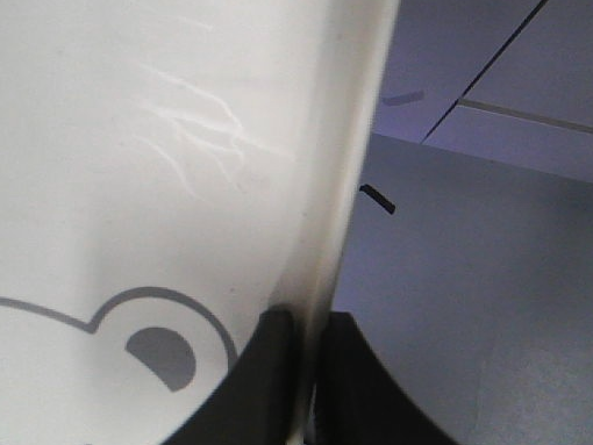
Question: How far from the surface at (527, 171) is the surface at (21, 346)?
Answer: around 1.062m

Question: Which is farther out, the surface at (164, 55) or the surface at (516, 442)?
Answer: the surface at (516, 442)

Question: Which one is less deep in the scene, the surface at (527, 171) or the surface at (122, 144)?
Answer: the surface at (122, 144)

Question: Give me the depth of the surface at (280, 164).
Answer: around 0.121m

